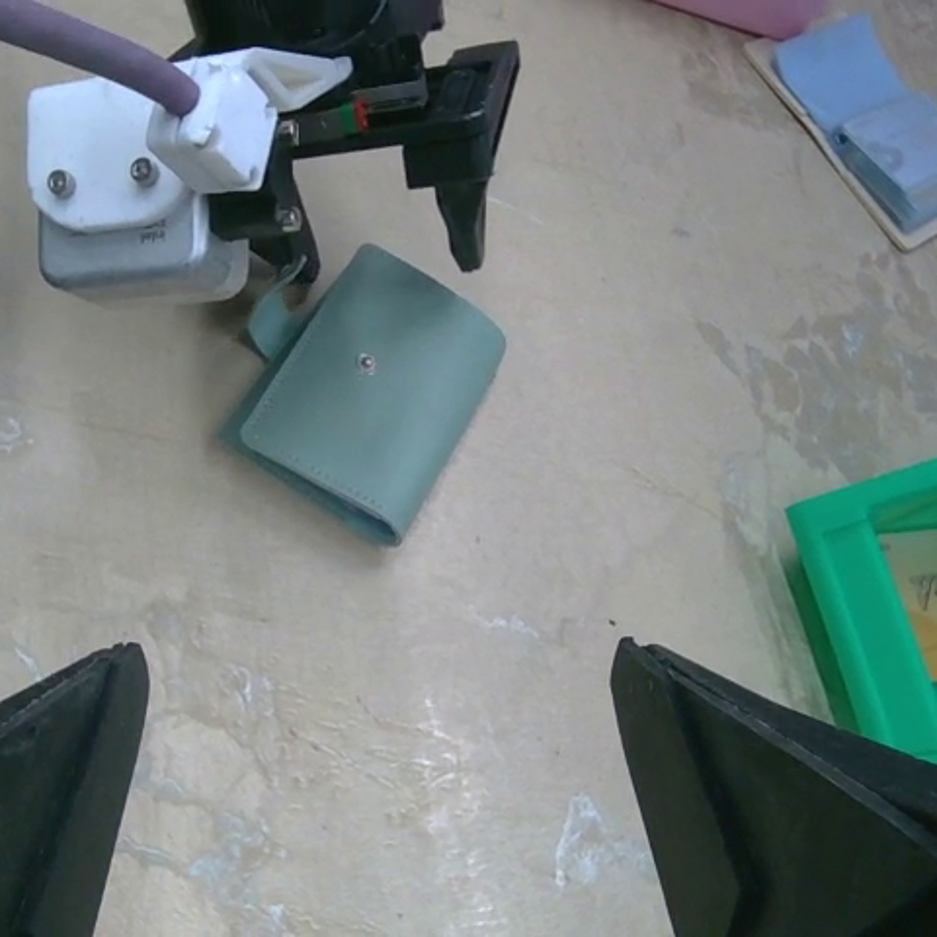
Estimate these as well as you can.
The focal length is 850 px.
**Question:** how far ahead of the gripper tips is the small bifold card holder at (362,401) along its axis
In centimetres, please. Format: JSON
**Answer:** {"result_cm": 16.8}

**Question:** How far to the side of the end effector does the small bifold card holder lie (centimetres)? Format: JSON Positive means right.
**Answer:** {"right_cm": -0.7}

